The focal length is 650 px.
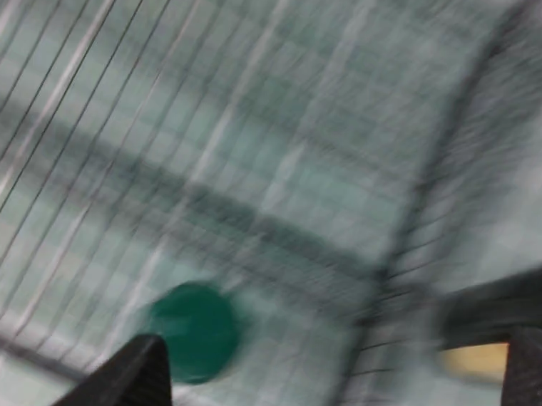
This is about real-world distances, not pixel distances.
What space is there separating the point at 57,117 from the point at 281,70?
0.470ft

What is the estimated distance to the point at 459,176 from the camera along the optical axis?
16.20 inches

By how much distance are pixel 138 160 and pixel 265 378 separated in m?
0.155

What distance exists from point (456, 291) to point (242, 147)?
0.159 meters

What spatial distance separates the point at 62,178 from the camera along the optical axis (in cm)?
40.6

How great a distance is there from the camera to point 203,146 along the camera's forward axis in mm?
412

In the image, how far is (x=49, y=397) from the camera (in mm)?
375

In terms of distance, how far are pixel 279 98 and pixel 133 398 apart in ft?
1.103

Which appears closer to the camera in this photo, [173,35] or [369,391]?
[369,391]

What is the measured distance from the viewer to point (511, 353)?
110 millimetres

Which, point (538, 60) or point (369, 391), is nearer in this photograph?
point (369, 391)

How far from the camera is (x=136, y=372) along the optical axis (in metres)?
0.100

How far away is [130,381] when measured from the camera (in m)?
0.097

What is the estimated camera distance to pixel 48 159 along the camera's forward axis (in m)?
0.409

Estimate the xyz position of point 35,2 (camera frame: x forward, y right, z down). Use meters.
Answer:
(0.425, -0.148, -0.127)

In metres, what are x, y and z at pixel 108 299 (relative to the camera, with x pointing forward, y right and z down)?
(0.389, -0.095, 0.057)

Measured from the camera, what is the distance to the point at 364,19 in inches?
16.98

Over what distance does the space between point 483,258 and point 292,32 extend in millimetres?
193

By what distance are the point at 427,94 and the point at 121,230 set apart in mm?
214

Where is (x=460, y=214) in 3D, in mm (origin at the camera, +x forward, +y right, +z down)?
(407, 121, 8)
